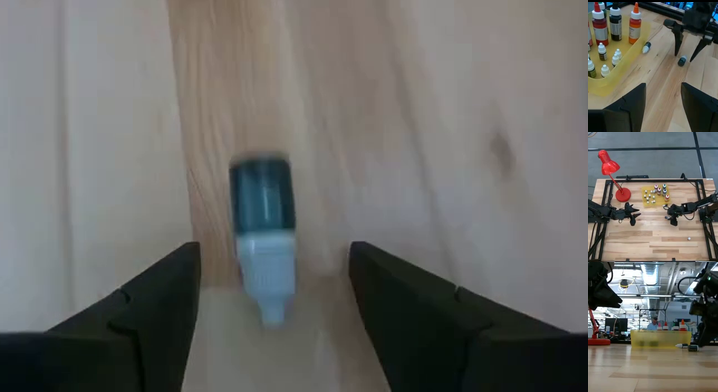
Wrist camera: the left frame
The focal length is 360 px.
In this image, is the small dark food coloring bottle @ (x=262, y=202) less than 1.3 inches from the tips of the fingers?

Yes.

